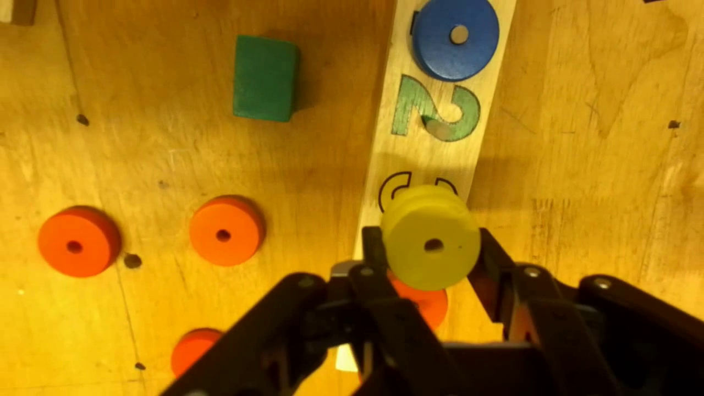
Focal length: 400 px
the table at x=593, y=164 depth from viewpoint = 21.9 centimetres.
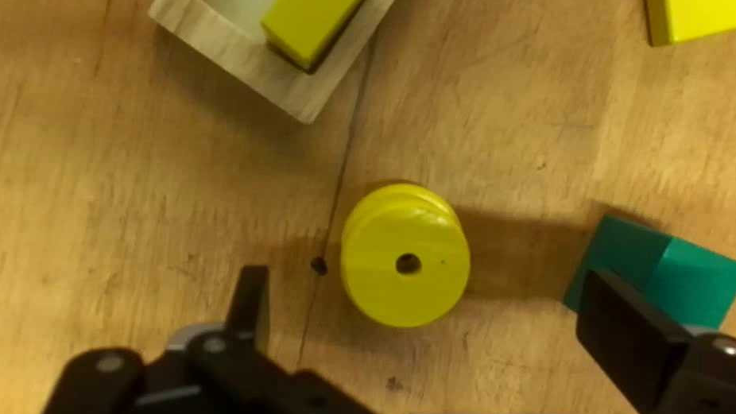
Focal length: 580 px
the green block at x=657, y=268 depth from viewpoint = 15.9 centimetres.
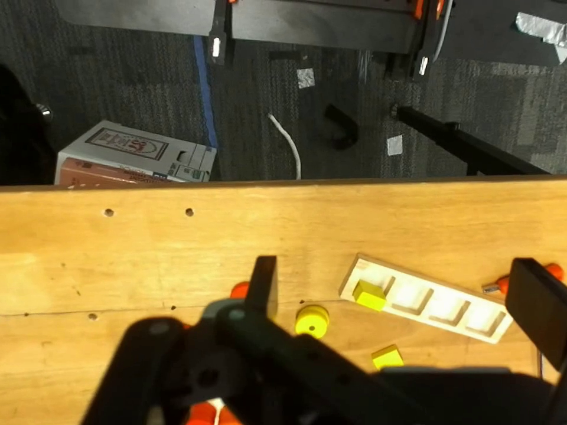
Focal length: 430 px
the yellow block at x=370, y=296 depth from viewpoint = 46.4 centimetres.
